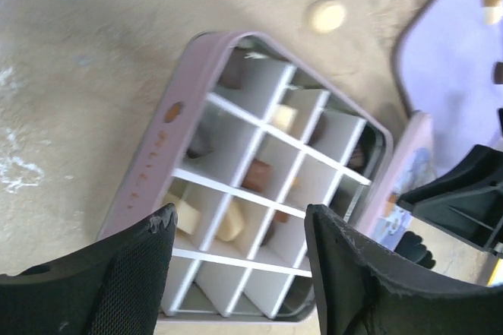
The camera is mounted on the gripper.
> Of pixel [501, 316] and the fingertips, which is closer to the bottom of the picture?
pixel [501, 316]
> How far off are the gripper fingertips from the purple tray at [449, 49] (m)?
0.371 m
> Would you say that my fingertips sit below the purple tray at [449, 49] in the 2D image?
yes
